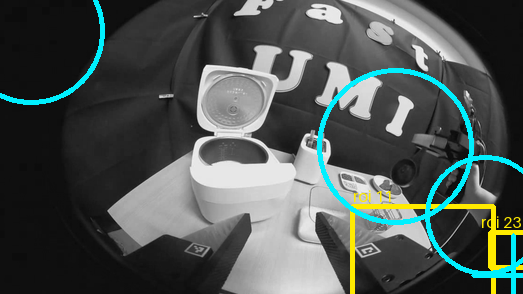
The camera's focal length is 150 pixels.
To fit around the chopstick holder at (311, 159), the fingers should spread 13 centimeters.
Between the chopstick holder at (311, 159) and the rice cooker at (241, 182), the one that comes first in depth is the rice cooker.
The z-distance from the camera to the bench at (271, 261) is 25 centimeters.
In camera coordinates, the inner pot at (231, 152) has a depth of 51 centimeters.
